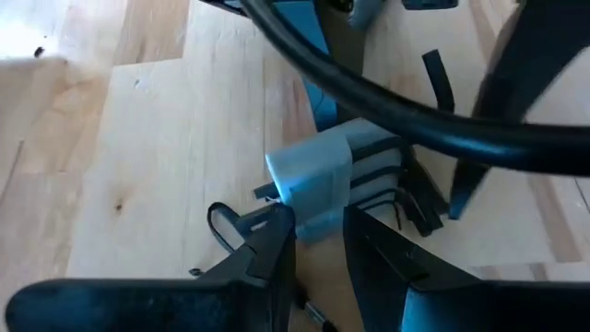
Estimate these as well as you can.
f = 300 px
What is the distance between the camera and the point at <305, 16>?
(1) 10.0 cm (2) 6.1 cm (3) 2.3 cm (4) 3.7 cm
(1) 10.0 cm
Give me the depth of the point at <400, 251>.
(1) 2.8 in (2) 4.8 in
(1) 2.8 in
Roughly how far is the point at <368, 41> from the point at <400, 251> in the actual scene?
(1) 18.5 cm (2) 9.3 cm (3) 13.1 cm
(3) 13.1 cm
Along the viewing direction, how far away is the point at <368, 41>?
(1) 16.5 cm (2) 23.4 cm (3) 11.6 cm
(1) 16.5 cm
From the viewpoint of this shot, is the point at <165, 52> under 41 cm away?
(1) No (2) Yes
(2) Yes
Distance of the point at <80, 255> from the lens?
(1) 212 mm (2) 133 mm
(2) 133 mm
